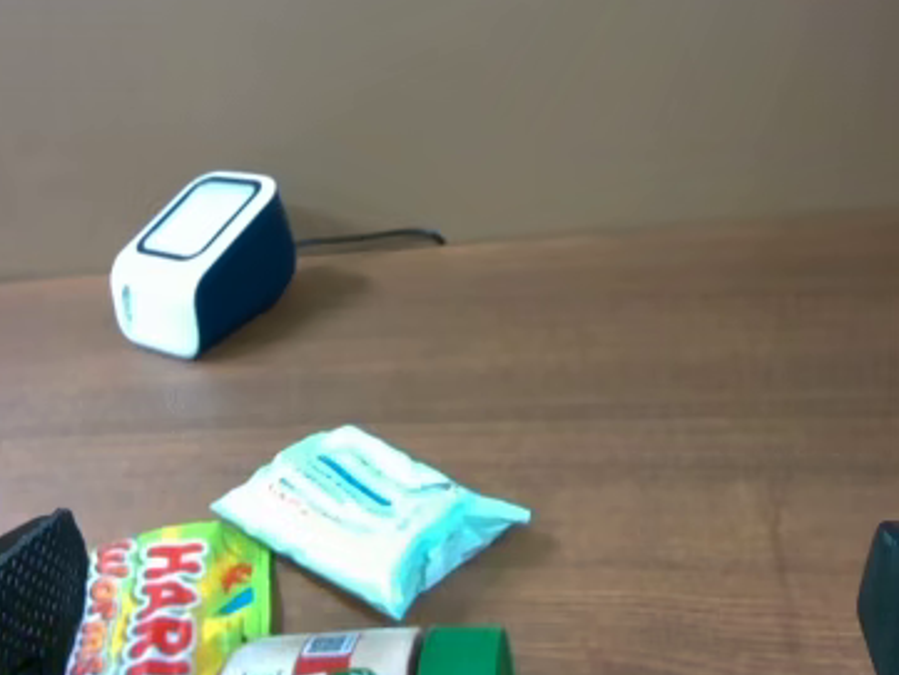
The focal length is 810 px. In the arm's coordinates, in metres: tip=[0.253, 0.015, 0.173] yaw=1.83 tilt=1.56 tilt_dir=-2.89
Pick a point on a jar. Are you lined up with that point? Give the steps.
Jar: pixel (384, 671)
Going straight down, the gripper lands: below the picture
Error right in the picture ≈ -0.041 m
Error up in the picture ≈ 0.081 m
Picture right, in the arm's axes = (cos(yaw), sin(yaw)) = (cos(1.83), sin(1.83)) = (-0.256, 0.967)
Picture up, in the arm's axes = (-sin(yaw), cos(yaw)) = (-0.967, -0.256)
Move = error right × picture right + error up × picture up = -0.041 × (-0.256, 0.967) + 0.081 × (-0.967, -0.256) = (-0.068, -0.060) m
Goal = tip + move = (0.253, 0.015) + (-0.068, -0.060) = (0.185, -0.045) m
Distance to move = √((-0.068)² + (-0.060)²) = 0.091 m
Lined up (within 0.02 m)? 0.091 ≥ 0.02, so no
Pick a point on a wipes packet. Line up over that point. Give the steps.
Wipes packet: pixel (377, 524)
Going straight down, the gripper lands: below the picture
Error right in the picture ≈ -0.062 m
Error up in the picture ≈ 0.183 m
Picture right, in the arm's axes = (cos(yaw), sin(yaw)) = (cos(1.83), sin(1.83)) = (-0.256, 0.967)
Picture up, in the arm's axes = (-sin(yaw), cos(yaw)) = (-0.967, -0.256)
Move = error right × picture right + error up × picture up = -0.062 × (-0.256, 0.967) + 0.183 × (-0.967, -0.256) = (-0.161, -0.107) m
Goal = tip + move = (0.253, 0.015) + (-0.161, -0.107) = (0.092, -0.092) m
Distance to move = √((-0.161)² + (-0.107)²) = 0.193 m
Lined up before moving (within 0.02 m)? 0.193 ≥ 0.02, so no
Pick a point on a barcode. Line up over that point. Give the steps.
Barcode: pixel (327, 646)
Going straight down, the gripper lands: below the picture
Error right in the picture ≈ -0.059 m
Error up in the picture ≈ 0.092 m
Picture right, in the arm's axes = (cos(yaw), sin(yaw)) = (cos(1.83), sin(1.83)) = (-0.256, 0.967)
Picture up, in the arm's axes = (-sin(yaw), cos(yaw)) = (-0.967, -0.256)
Move = error right × picture right + error up × picture up = -0.059 × (-0.256, 0.967) + 0.092 × (-0.967, -0.256) = (-0.074, -0.081) m
Goal = tip + move = (0.253, 0.015) + (-0.074, -0.081) = (0.179, -0.066) m
Distance to move = √((-0.074)² + (-0.081)²) = 0.110 m
Lined up before moving (within 0.02 m)? 0.110 ≥ 0.02, so no
